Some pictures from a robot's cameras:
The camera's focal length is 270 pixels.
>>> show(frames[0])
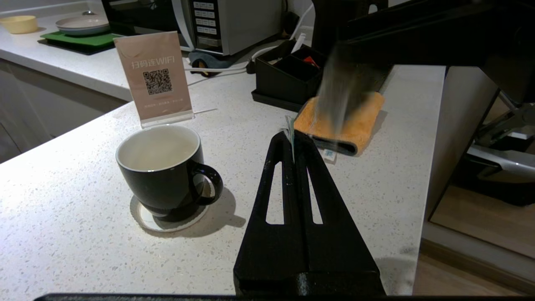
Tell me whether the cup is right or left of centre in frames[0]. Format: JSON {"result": "left"}
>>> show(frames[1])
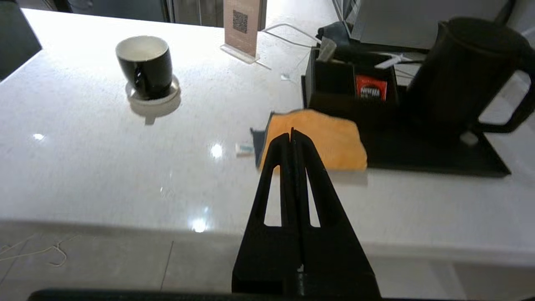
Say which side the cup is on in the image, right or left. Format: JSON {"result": "left"}
